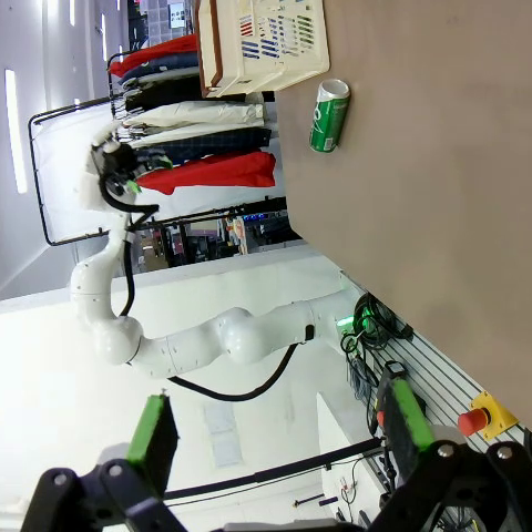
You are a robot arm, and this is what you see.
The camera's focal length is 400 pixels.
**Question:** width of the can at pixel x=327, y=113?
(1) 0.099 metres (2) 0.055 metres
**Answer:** (2) 0.055 metres

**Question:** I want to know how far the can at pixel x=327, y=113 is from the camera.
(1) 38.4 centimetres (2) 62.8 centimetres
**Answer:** (2) 62.8 centimetres

